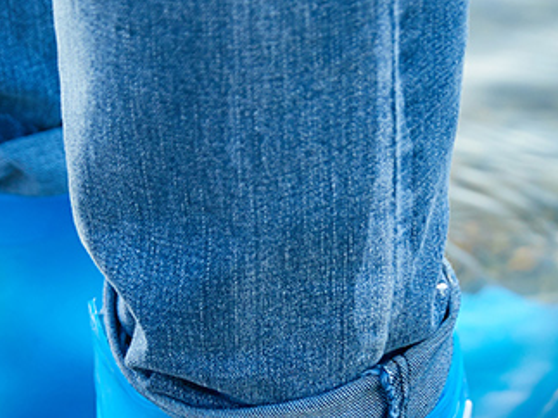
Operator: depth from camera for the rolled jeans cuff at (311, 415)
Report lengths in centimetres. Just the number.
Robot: 74.6
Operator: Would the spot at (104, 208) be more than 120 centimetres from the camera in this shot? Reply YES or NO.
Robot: NO
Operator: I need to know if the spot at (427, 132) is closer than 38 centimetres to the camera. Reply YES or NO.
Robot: NO
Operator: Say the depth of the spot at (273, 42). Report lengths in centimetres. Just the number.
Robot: 67.3
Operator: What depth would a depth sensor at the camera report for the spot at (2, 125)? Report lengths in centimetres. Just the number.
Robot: 89.4
